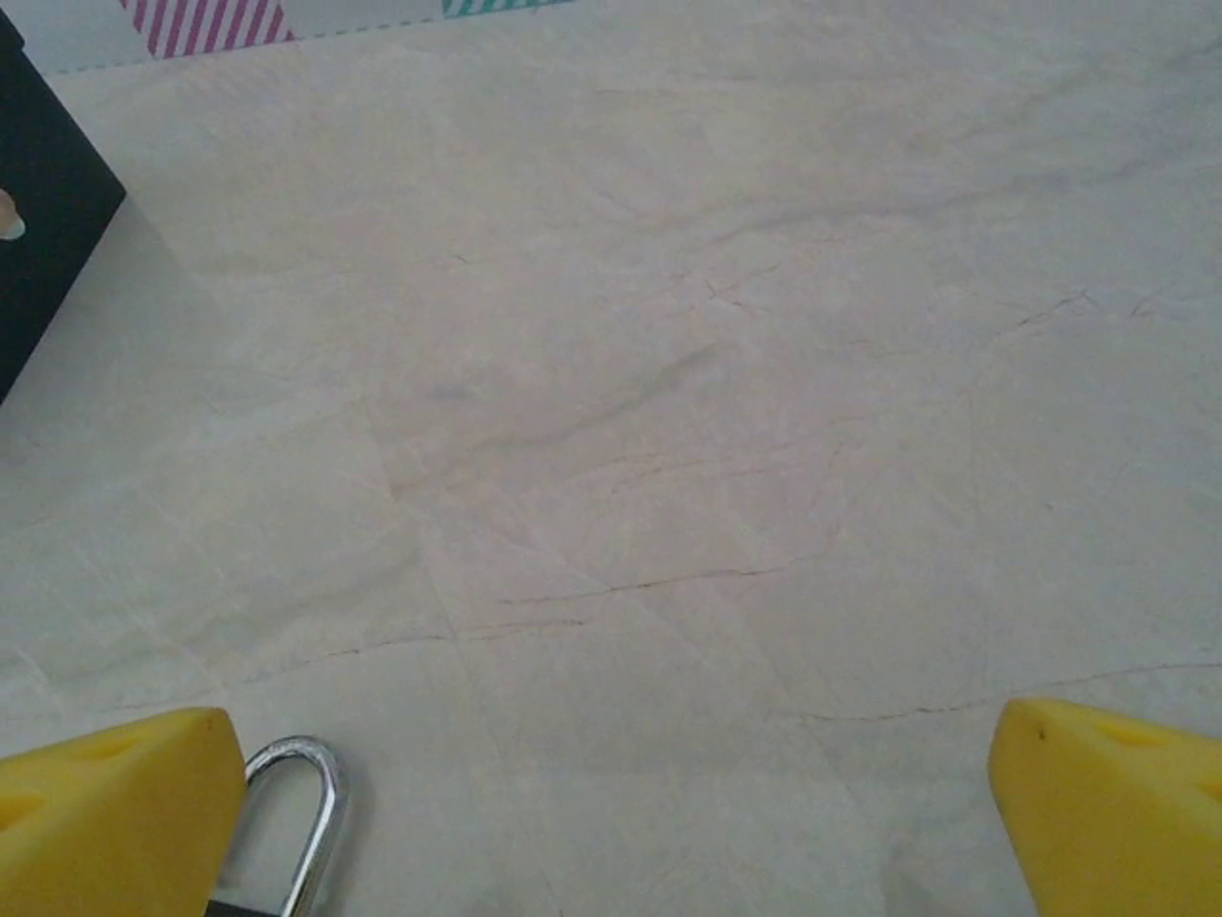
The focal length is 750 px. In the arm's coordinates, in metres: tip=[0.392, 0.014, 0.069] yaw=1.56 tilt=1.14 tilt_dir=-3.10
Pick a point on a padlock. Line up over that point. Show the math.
Padlock: at (298, 746)
Going straight down, the gripper lands at: (653, 847)
Error right in the image ≈ -0.073 m
Error up in the image ≈ 0.021 m
Image right, in the arm's axes = (cos(yaw), sin(yaw)) = (cos(1.56), sin(1.56)) = (0.011, 1.000)
Image up, in the arm's axes = (-sin(yaw), cos(yaw)) = (-1.000, 0.011)
Move = error right * image right + error up * image up = -0.073 * (0.011, 1.000) + 0.021 * (-1.000, 0.011) = (-0.022, -0.073) m
New position = tip + move = (0.392, 0.014) + (-0.022, -0.073) = (0.370, -0.059) m
Length of the move = sqrt((-0.022)^2 + (-0.073)^2) = 0.076 m
Lined up already (within 0.02 m)? 0.076 >= 0.02, so no
